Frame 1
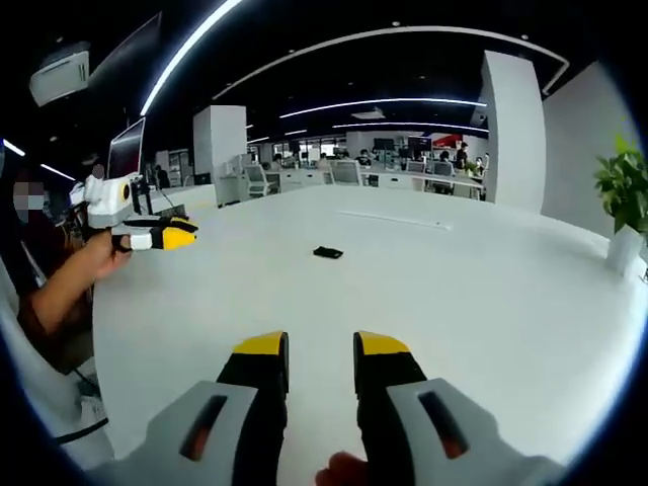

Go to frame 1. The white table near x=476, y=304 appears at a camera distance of 187 mm.
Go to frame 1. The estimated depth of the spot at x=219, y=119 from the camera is 3880 mm.
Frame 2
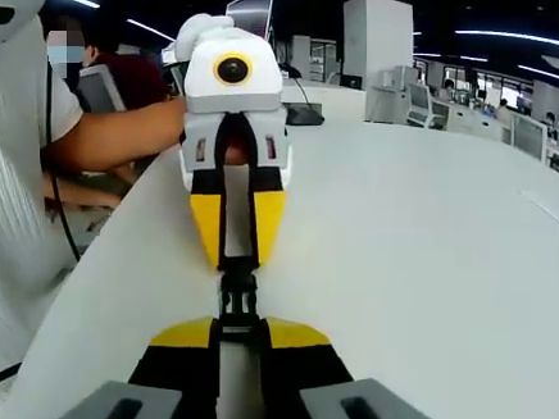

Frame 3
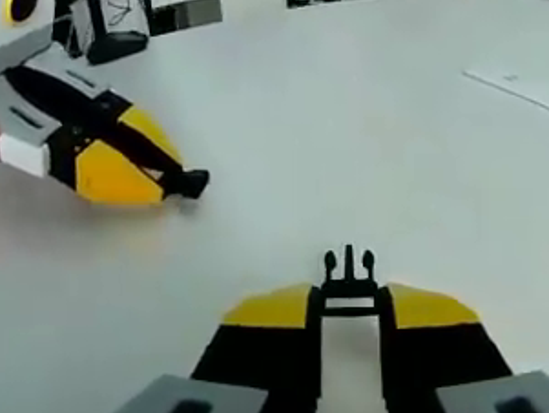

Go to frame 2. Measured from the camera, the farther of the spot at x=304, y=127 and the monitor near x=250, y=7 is the monitor near x=250, y=7.
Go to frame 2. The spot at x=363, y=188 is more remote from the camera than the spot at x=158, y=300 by 151 mm.
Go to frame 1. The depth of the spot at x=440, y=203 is 680 mm.
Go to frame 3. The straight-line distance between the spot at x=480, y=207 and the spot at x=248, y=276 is 118 mm.
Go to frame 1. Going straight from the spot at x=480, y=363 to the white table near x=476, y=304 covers 87 mm.
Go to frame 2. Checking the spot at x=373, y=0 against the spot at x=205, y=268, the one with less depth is the spot at x=205, y=268.
